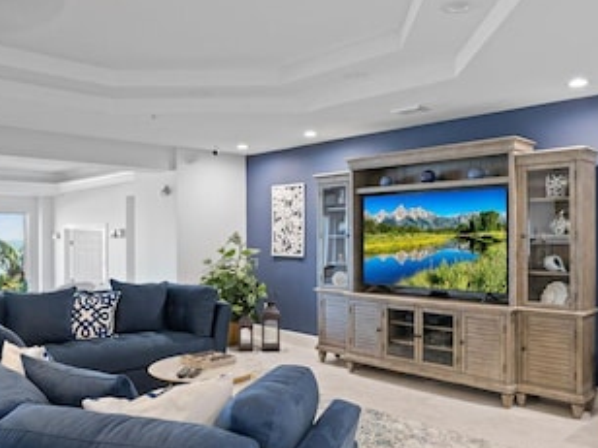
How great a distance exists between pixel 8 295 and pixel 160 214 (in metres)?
2.81

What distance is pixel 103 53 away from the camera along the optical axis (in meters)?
4.31

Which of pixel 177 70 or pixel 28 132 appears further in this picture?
pixel 28 132

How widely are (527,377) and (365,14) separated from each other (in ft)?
9.81

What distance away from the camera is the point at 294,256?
7026 mm

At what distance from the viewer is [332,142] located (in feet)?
21.5

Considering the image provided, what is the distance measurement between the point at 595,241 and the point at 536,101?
1300 mm

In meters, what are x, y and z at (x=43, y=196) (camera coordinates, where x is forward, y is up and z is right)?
(10.54, 0.49, -4.64)

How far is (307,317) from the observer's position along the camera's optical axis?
22.6 ft

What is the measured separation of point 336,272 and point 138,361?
88.4 inches

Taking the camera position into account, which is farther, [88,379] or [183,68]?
[183,68]

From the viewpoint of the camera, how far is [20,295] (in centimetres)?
482

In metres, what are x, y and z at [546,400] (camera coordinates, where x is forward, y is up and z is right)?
(4.31, -1.45, 2.05)

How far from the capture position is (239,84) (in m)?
4.76

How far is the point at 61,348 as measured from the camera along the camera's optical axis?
15.2 ft

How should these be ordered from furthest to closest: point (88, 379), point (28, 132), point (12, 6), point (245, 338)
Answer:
point (245, 338) > point (28, 132) > point (12, 6) > point (88, 379)

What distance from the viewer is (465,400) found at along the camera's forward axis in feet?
14.6

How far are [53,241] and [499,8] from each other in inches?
373

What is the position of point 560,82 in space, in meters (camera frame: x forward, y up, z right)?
(3.99, 1.07, 1.98)

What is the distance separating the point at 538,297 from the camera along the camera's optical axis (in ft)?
14.1

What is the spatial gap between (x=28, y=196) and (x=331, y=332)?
7341 millimetres

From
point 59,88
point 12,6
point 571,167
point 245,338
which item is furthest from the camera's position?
point 245,338

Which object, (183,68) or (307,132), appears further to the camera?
(307,132)
